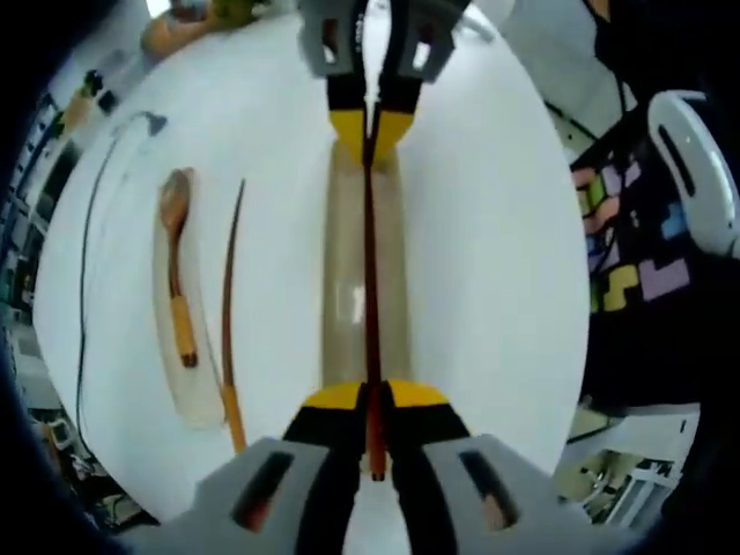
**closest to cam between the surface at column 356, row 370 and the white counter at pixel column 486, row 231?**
surface at column 356, row 370

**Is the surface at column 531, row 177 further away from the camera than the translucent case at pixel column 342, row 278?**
Yes

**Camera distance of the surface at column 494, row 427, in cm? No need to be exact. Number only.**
14

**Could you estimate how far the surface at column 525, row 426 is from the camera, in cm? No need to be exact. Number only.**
14

